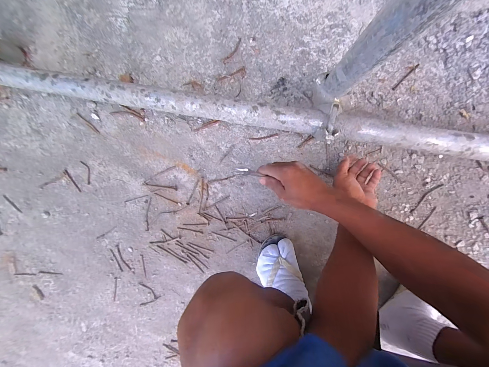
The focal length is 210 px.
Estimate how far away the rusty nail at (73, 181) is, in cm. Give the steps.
Endpoints: (64, 169), (81, 191)
Real span ~ 8.1 cm
Apparent span = sqrt((81 - 64)**2 + (191 - 169)**2) = 28 px
Distance = focal length * real span / apparent span = 210 * 8.1 / 28 = 60.8 cm
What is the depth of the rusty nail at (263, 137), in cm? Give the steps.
Endpoints: (249, 139), (278, 135)
Real span ~ 7.5 cm
Apparent span = sqrt((278 - 249)**2 + (139 - 135)**2) = 29 px
Distance = focal length * real span / apparent span = 210 * 7.5 / 29 = 54.3 cm
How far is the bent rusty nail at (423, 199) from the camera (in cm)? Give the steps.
Endpoints: (409, 212), (442, 183)
Real span ~ 10.5 cm
Apparent span = sqrt((442 - 409)**2 + (212 - 183)**2) = 44 px
Distance = focal length * real span / apparent span = 210 * 10.5 / 44 = 50.1 cm
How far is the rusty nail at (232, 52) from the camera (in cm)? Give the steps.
Endpoints: (241, 39), (223, 62)
Real span ~ 7.3 cm
Apparent span = sqrt((241 - 223)**2 + (62 - 39)**2) = 29 px
Distance = focal length * real span / apparent span = 210 * 7.3 / 29 = 52.9 cm
